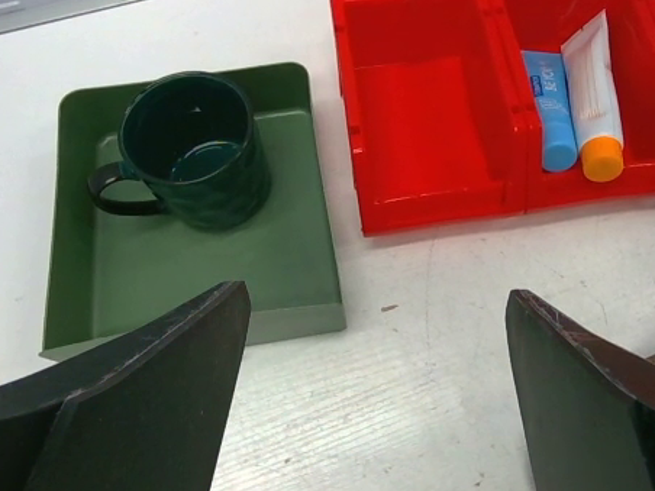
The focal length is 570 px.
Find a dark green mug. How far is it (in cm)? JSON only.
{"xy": [189, 141], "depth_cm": 43.9}
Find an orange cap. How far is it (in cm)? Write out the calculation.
Location: (602, 154)
Edge pixels: (601, 136), (601, 181)
Span in pixels = 181 − 136 = 45 px
Physical span ≈ 3.1 cm
Depth = focal length × physical span / span in pixels = 570 × 3.1 / 45 = 39.3 cm
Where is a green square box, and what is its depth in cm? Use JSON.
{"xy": [122, 271], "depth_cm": 41.8}
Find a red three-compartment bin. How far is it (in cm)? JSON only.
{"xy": [444, 122], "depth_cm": 47.0}
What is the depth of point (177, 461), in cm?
10.4
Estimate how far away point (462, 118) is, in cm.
47.2
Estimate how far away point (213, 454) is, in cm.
12.6
